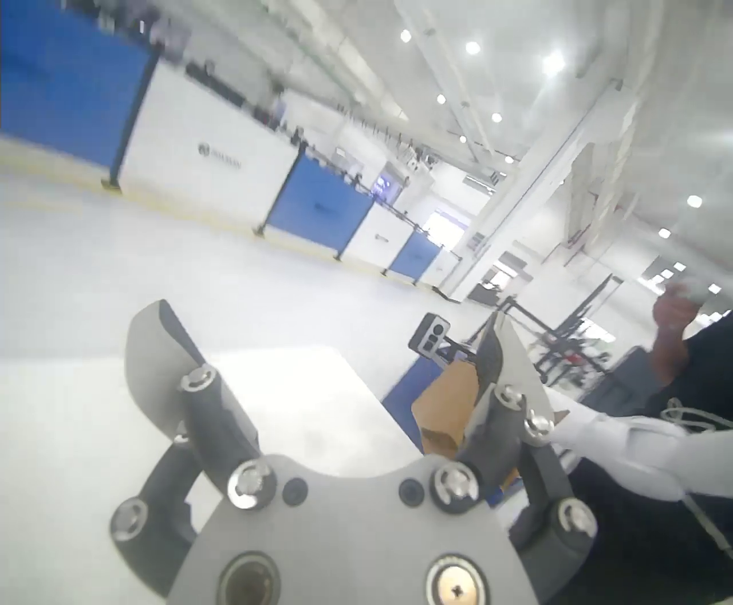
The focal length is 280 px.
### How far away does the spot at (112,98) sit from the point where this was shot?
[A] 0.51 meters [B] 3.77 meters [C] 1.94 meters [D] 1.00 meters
[C]

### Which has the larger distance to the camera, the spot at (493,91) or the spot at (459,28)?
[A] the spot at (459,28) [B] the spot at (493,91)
[B]

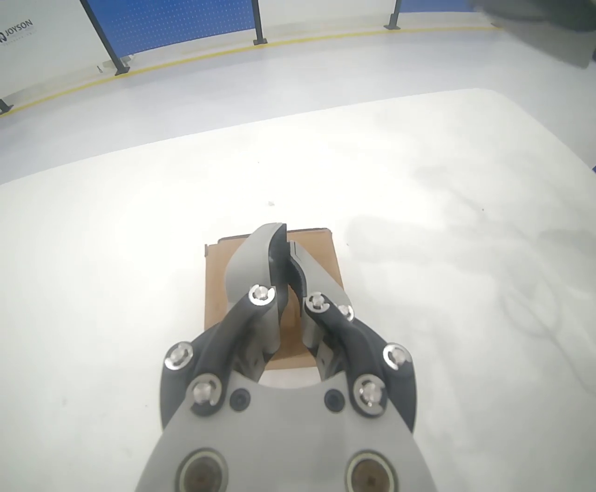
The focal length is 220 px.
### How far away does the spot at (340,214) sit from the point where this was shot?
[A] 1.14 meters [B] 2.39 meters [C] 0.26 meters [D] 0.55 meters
[C]

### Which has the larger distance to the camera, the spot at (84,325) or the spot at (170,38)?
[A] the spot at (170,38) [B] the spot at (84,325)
[A]

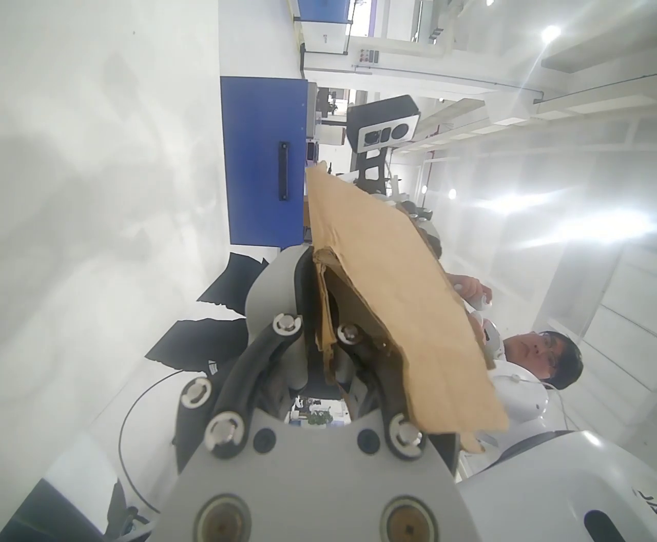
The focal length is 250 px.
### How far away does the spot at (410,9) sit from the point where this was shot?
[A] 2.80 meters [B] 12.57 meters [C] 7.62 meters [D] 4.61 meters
[D]

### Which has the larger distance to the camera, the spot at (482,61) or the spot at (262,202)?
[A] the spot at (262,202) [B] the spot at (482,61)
[B]

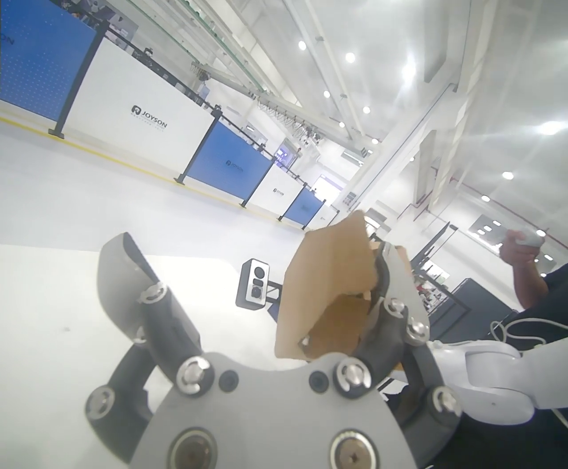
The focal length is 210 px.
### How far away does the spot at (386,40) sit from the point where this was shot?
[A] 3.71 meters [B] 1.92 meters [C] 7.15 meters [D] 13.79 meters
[A]

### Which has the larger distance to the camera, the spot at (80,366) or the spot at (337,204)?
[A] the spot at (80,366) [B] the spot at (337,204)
[B]

